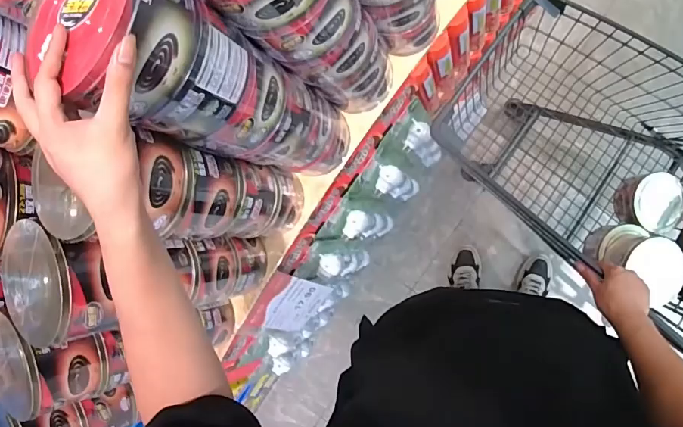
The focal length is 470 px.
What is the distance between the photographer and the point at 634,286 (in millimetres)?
576

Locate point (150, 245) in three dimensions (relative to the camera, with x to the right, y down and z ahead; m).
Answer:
(-0.153, 0.026, 0.346)

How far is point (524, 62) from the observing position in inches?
37.70

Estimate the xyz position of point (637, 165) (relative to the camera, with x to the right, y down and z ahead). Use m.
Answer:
(0.689, -0.111, 0.929)

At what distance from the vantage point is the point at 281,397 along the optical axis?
1568 mm

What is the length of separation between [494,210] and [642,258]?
25.68 inches

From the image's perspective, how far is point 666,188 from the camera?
828 mm

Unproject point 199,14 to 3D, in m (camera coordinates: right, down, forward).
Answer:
(-0.134, -0.168, 0.372)

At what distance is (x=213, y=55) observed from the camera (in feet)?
1.299

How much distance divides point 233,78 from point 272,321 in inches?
24.91

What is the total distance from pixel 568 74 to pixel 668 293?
1.796ft

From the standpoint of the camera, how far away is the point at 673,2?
128.6 centimetres

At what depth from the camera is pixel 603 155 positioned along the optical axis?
3.127 feet

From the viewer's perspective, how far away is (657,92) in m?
0.753

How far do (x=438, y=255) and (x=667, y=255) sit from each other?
2.508ft

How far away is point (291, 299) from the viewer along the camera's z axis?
3.145 ft
